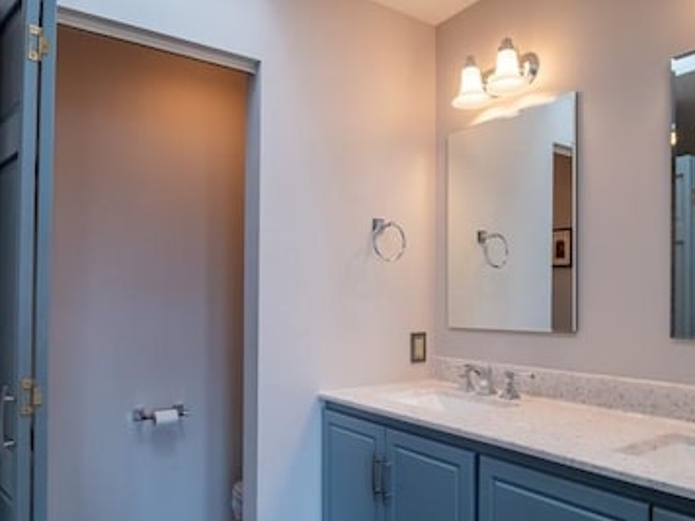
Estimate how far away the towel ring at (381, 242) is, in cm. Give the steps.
Edges: (388, 219), (388, 262)
Physical size ~ 19.0 cm
Apparent size = 262 - 219 = 43 px
Focal length ~ 570 px
Distance = focal length * physical size / apparent size = 570 * 19.0 / 43 = 251.9 cm
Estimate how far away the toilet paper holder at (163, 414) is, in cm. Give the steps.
Edges: (131, 418), (187, 412)
Physical size ~ 28.0 cm
Apparent size = sqrt((187 - 131)**2 + (418 - 412)**2) = 56 px
Distance = focal length * physical size / apparent size = 570 * 28.0 / 56 = 285.0 cm
